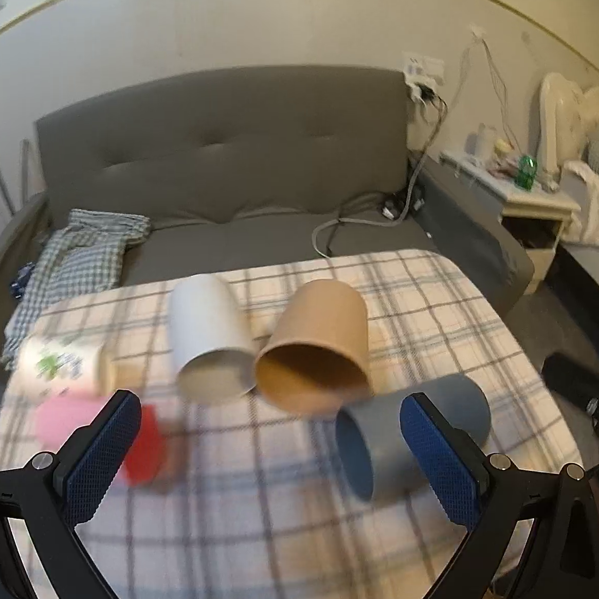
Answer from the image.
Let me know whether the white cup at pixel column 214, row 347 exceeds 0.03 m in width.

Yes.

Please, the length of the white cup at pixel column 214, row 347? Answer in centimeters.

~11.4 cm.

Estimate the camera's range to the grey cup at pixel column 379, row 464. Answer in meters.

~0.154 m.

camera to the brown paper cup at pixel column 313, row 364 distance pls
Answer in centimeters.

~27.7 cm.

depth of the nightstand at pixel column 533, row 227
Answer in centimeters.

~95.5 cm.

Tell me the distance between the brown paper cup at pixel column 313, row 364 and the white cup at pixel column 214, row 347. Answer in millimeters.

~100 mm.

